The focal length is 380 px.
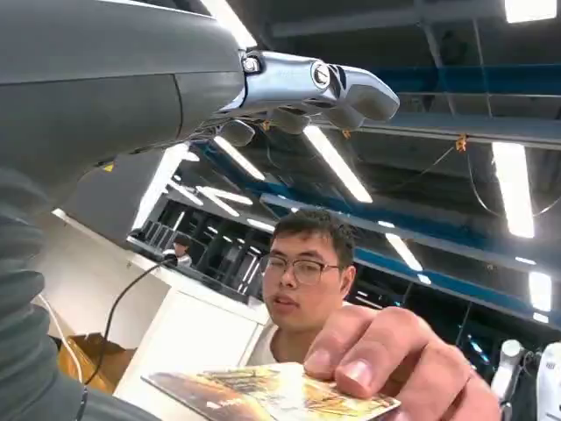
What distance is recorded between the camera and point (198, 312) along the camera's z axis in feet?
1.83

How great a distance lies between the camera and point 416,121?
2606 millimetres

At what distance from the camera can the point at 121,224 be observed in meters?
0.62

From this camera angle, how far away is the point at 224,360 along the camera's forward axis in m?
0.61

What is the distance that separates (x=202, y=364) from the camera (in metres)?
0.58

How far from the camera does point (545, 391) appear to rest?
5.034 feet

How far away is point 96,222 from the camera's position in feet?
2.15

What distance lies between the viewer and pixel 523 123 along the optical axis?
220.4 centimetres

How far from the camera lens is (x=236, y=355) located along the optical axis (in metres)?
0.63

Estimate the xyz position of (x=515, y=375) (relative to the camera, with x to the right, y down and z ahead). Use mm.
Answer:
(1110, 779, 1734)

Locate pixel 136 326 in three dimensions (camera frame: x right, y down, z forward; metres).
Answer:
(-0.308, 0.249, 0.822)
